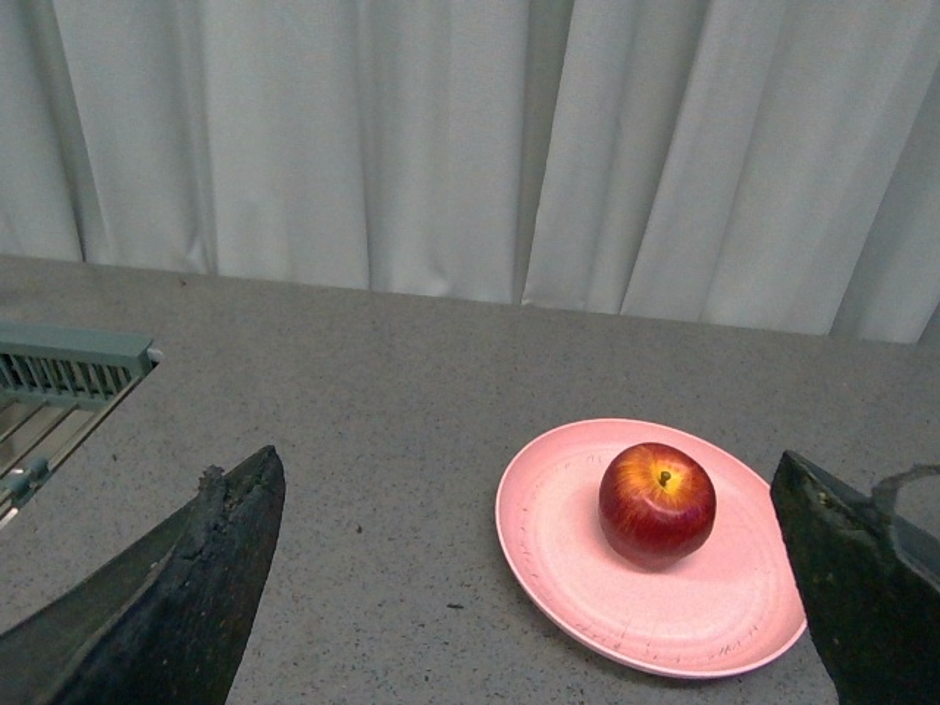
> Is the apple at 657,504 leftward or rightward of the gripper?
right
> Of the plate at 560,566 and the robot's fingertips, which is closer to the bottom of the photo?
the plate at 560,566
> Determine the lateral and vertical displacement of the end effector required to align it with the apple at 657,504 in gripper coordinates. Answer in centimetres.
right 11.3 centimetres; down 20.4 centimetres
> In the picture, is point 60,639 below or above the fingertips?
below
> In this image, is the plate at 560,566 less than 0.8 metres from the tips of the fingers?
yes
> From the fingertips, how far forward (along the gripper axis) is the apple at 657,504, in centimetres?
20.4 centimetres
